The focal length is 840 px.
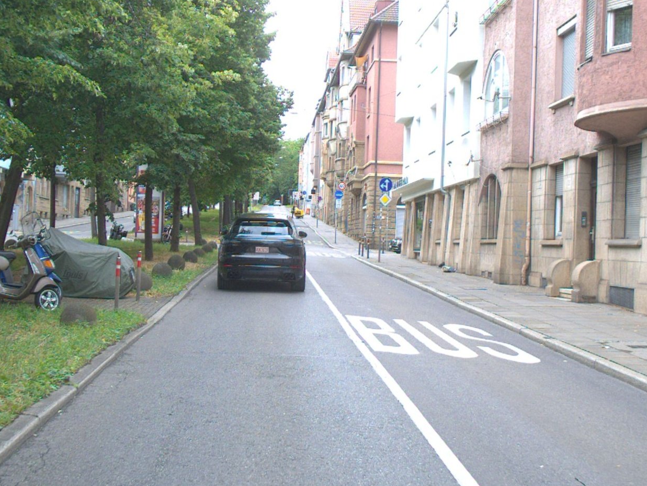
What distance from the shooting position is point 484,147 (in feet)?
88.1

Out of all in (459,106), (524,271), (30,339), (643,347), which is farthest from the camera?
(459,106)

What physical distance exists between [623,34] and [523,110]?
22.0 feet

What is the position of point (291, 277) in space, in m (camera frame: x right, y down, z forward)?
(-0.70, 0.69, 18.05)

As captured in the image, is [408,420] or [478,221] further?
[478,221]

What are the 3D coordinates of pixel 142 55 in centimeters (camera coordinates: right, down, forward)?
(-340, -334, 1566)

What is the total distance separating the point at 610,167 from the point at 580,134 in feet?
7.21

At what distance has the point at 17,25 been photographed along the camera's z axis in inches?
384

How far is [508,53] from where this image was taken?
24476mm

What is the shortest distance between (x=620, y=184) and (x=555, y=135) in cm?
425

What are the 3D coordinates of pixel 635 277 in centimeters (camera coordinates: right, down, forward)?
(618, 64, 1706)

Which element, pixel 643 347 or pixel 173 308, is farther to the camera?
pixel 173 308

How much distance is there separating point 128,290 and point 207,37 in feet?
22.1

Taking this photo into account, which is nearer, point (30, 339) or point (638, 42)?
point (30, 339)

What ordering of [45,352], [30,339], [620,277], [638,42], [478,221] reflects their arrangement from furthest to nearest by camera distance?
[478,221] → [620,277] → [638,42] → [30,339] → [45,352]

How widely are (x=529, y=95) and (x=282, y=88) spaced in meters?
11.7

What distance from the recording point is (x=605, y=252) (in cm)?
1857

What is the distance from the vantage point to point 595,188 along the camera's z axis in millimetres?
20228

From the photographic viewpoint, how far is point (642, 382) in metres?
9.55

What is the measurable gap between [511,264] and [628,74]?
857 centimetres

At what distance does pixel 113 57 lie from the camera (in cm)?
1515

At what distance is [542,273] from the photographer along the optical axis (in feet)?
74.3

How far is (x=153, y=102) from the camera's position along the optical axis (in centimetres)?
1595
